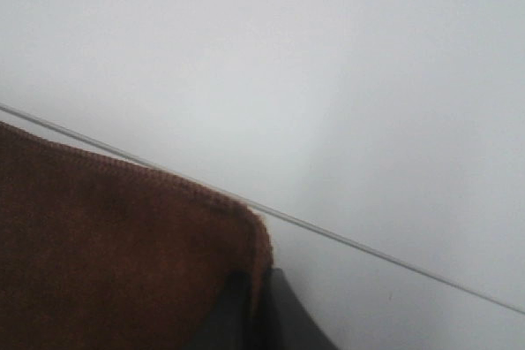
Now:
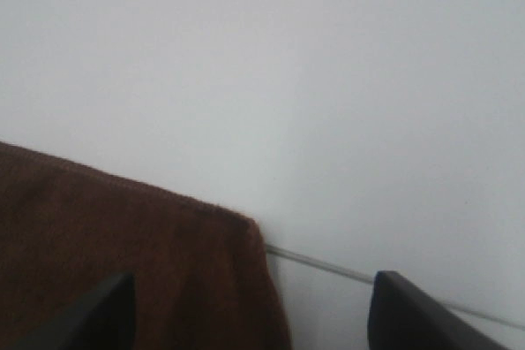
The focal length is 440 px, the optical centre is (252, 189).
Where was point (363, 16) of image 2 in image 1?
[396, 23]
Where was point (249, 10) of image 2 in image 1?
[298, 11]
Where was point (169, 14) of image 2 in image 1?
[231, 11]
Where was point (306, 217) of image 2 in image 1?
[338, 199]
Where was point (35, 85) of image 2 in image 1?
[123, 72]
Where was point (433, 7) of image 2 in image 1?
[458, 18]
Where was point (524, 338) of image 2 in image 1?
[493, 300]
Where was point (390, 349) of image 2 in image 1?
on the gripper
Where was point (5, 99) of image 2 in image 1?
[99, 83]
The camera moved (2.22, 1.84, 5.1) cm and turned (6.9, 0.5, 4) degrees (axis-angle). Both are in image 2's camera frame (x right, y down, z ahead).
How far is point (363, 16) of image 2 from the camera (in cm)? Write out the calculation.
Same point in image 1: (396, 23)
Lens distortion: small
With the camera's turn undone = (396, 23) rotated by (-6.9, -0.5, -4) degrees = (377, 73)
Parallax in y = 73 − 16 = 57 px
Pixels from centre = 73 − 189 = -116 px
Depth = (focal length × move down − pixels from centre × move ahead) / parallax = (440 × 1.84 − (-116) × 5.1) / 57 = (809.6 − (-591.6)) / 57 = 1401.2 / 57 = 24.6 cm
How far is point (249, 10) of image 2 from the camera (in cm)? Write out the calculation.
Same point in image 1: (298, 11)
Lens distortion: small
With the camera's turn undone = (298, 11) rotated by (-6.9, -0.5, -4) degrees = (282, 68)
Parallax in y = 68 − 10 = 58 px
Pixels from centre = 68 − 189 = -121 px
Depth = (focal length × move down − pixels from centre × move ahead) / parallax = (440 × 1.84 − (-121) × 5.1) / 58 = (809.6 − (-617.1)) / 58 = 1426.7 / 58 = 24.6 cm
